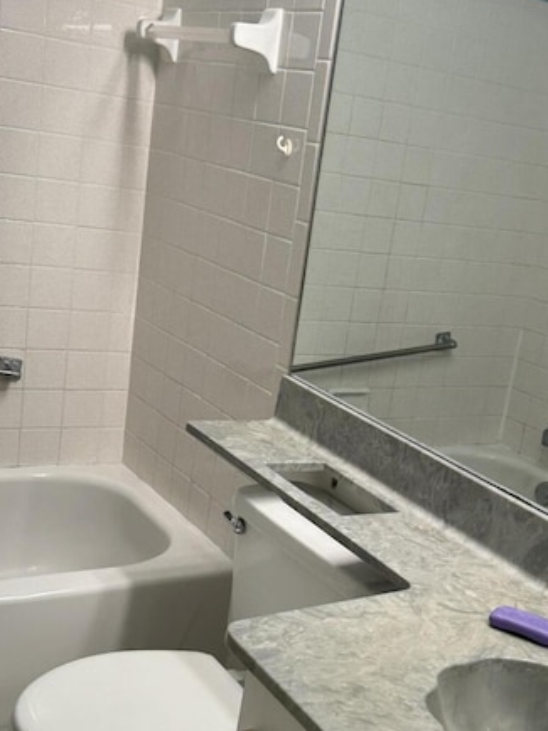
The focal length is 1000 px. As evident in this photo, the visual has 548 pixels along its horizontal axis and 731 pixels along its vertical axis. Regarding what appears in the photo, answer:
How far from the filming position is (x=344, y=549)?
5.40 feet

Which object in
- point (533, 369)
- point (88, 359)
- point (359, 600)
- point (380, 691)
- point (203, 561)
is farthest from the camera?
point (88, 359)

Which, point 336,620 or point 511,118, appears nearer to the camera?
point 336,620

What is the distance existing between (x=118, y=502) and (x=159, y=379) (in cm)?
37

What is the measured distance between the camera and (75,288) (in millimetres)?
2864

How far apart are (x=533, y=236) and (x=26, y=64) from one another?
1.55 metres

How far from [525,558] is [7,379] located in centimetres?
174

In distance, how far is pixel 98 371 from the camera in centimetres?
294

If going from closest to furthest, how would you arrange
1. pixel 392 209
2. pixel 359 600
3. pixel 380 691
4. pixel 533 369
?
pixel 380 691 → pixel 359 600 → pixel 533 369 → pixel 392 209

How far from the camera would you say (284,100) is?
223 cm

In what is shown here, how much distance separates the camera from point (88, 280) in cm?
287

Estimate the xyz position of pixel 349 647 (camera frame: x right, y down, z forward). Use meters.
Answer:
(0.09, 0.35, 1.20)

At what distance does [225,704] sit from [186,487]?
972 millimetres

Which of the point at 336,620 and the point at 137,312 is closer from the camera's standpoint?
the point at 336,620

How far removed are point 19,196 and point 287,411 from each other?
1.04 metres

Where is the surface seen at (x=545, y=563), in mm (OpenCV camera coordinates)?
(414, 302, 1484)

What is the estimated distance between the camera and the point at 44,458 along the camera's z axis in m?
2.92

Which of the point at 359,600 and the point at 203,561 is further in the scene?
the point at 203,561

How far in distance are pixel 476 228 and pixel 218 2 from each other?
1019 mm

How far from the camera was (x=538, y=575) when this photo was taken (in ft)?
4.90

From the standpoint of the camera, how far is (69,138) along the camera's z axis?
9.08 feet

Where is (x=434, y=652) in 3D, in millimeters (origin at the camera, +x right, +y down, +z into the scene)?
(200, 360, 1216)

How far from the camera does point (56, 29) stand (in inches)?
106
